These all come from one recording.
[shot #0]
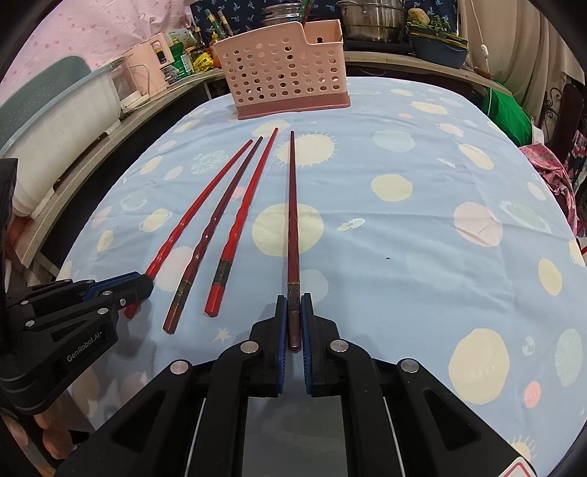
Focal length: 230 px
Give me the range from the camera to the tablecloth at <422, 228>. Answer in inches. Approximately 5.7 inches
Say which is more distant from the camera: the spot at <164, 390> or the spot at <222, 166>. The spot at <222, 166>
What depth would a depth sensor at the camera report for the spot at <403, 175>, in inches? Approximately 7.1 inches
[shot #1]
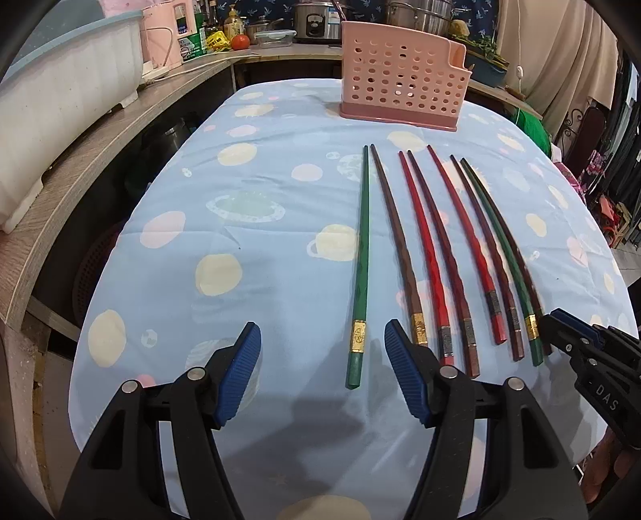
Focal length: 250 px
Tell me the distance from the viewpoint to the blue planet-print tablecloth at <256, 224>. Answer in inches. Approximately 7.5 inches
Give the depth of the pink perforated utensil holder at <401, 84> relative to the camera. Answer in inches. Approximately 10.2 inches
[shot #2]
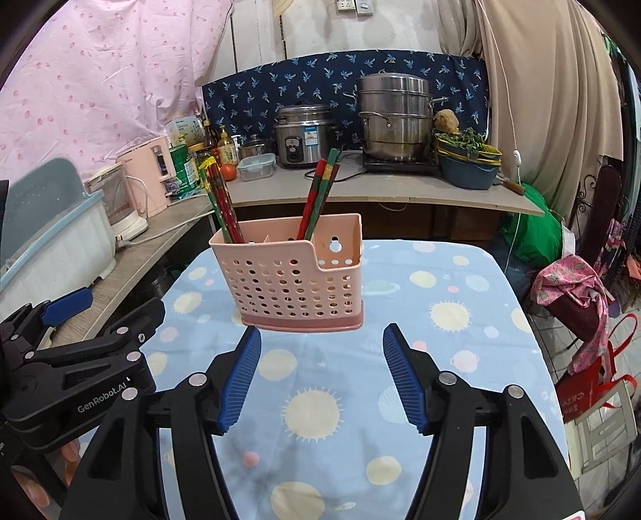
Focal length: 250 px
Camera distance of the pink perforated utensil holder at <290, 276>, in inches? Approximately 11.6 inches
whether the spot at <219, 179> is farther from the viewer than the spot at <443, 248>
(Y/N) N
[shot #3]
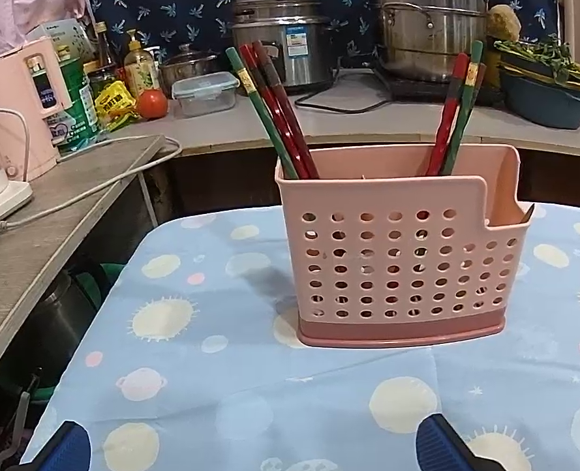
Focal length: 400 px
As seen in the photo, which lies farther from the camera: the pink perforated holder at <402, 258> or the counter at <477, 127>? The counter
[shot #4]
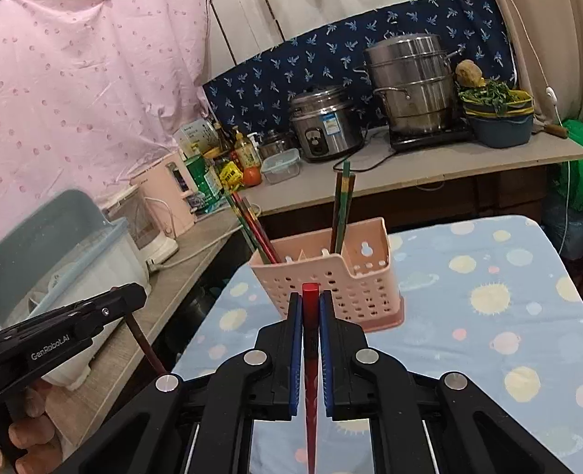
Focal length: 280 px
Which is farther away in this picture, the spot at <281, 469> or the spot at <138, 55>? The spot at <138, 55>
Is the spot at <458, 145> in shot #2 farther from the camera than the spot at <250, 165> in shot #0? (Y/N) Y
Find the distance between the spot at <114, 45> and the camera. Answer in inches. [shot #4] Approximately 31.6 inches
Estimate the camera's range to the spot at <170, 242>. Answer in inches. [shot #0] Approximately 7.1 inches
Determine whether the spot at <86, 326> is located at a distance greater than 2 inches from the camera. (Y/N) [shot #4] Y
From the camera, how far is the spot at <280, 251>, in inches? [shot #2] Approximately 10.8 inches
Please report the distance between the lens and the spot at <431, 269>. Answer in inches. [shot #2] Approximately 16.9 inches
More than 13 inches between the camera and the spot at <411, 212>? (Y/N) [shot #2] Y
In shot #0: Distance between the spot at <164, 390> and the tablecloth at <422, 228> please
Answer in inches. Approximately 6.7 inches
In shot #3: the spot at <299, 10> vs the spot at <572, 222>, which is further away The spot at <299, 10>
